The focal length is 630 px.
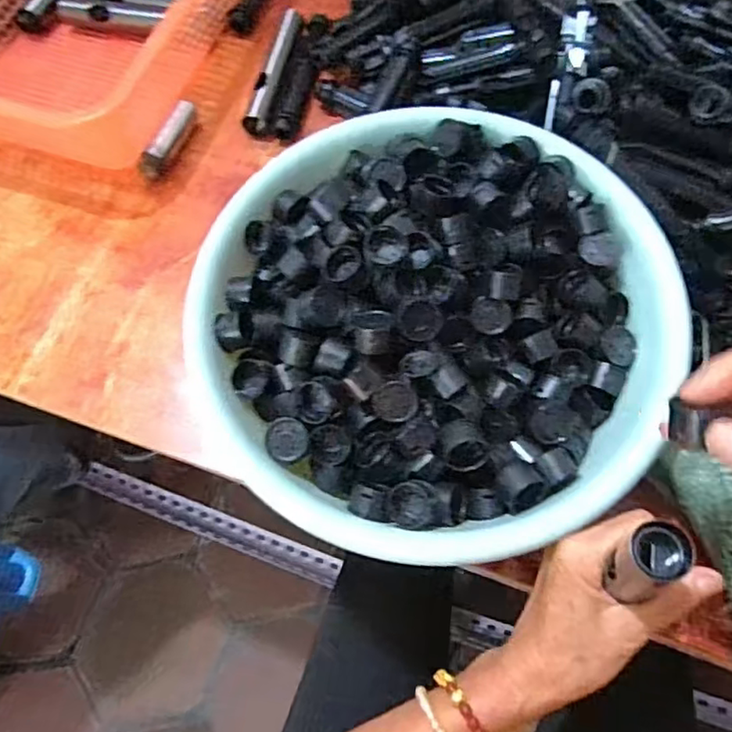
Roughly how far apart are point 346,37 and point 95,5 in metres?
0.247

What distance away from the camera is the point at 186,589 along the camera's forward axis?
3.450ft

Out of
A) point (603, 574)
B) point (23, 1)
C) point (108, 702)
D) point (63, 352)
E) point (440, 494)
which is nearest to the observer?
point (603, 574)

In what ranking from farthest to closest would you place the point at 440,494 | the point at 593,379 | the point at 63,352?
the point at 63,352, the point at 593,379, the point at 440,494

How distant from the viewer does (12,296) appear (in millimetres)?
517

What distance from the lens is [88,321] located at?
0.503 meters

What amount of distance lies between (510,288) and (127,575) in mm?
907

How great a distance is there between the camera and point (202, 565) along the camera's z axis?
1.059 meters

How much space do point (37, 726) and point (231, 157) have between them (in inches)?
37.12

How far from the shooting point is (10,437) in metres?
0.699

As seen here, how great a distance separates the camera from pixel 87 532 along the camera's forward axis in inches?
42.21

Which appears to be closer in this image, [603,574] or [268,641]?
[603,574]

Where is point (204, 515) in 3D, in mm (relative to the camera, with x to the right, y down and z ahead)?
(-253, 235, 1015)

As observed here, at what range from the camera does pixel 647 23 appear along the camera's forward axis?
0.495 meters

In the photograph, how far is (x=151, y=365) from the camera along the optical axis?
486 millimetres

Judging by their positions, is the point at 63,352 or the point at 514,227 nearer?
the point at 514,227

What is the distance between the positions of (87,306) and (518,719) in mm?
418

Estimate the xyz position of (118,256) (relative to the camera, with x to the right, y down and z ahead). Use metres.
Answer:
(-0.205, -0.092, 0.530)

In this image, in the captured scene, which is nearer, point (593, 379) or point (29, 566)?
point (593, 379)

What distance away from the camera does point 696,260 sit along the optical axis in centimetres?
43.7

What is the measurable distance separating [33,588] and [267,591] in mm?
380

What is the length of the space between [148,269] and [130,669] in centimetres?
77.8

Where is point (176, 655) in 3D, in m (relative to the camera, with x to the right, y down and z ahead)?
(-0.302, 0.463, 1.039)
